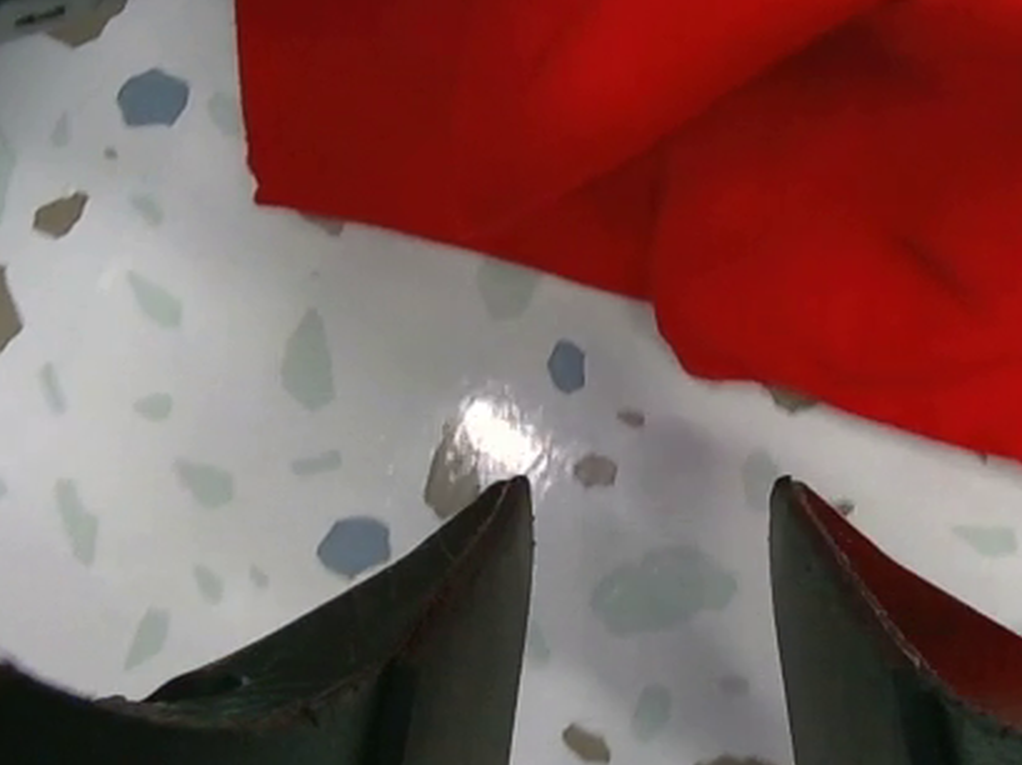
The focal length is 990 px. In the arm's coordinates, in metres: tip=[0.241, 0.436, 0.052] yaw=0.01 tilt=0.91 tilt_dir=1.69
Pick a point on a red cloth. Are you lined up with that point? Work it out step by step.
Red cloth: pixel (990, 111)
Where the gripper would land if it went straight down: (679, 490)
Offset right in the image ≈ 0.056 m
Offset up in the image ≈ 0.066 m
Image right, in the arm's axes = (cos(yaw), sin(yaw)) = (cos(0.01), sin(0.01)) = (1.000, 0.010)
Image up, in the arm's axes = (-sin(yaw), cos(yaw)) = (-0.010, 1.000)
Move = offset right × image right + offset up × image up = 0.056 × (1.000, 0.010) + 0.066 × (-0.010, 1.000) = (0.055, 0.067) m
Target = tip + move = (0.241, 0.436) + (0.055, 0.067) = (0.296, 0.503) m
Length of the move = √(0.055² + 0.067²) = 0.087 m
Lined up (within 0.02 m)? 0.087 ≥ 0.02, so no
